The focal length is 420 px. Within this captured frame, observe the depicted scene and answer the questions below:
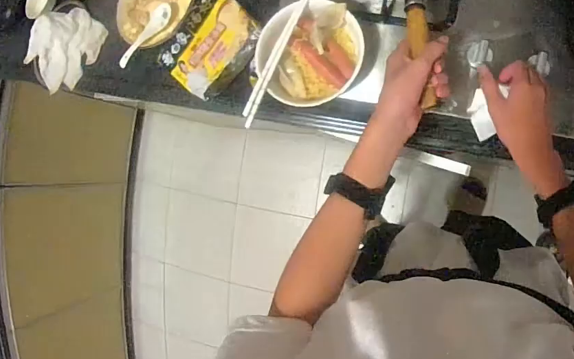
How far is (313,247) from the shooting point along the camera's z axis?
42.0 cm

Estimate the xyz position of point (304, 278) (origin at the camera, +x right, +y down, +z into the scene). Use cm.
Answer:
(1.4, 9.6, 41.0)

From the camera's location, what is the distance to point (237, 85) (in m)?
0.669

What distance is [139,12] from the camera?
0.707 metres

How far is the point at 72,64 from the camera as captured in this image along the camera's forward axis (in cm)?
74.3

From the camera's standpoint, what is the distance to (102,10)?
0.884 m

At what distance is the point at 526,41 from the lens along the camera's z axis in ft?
1.737

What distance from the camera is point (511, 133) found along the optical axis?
18.03 inches

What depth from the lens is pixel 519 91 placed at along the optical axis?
0.463 m

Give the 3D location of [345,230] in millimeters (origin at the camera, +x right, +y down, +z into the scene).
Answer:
(59, 52, 431)

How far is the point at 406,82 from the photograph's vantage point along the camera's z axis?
0.432 metres
